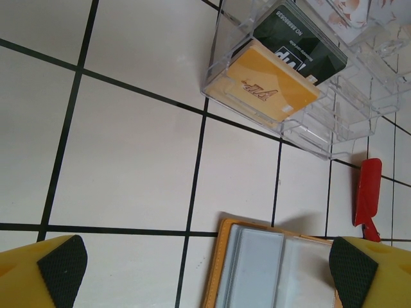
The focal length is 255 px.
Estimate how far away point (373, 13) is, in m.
0.203
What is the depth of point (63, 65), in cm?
15.7
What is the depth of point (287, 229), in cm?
27.1
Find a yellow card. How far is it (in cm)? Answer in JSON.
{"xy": [273, 86], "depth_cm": 20.8}
